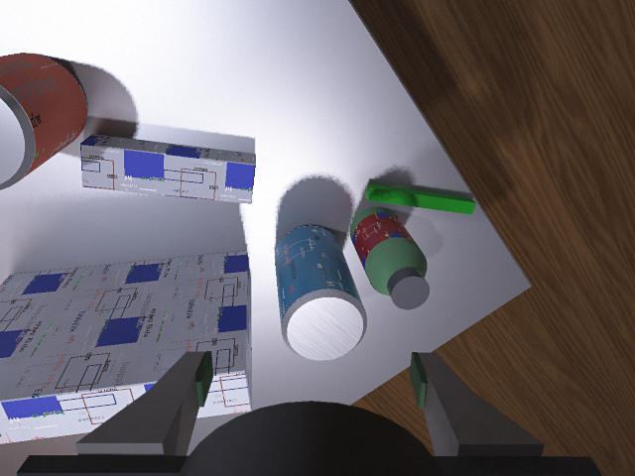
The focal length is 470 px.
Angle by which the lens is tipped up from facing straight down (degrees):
27
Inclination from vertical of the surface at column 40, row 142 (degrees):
0
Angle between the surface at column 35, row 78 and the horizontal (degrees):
90
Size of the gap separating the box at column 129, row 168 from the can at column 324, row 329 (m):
0.052
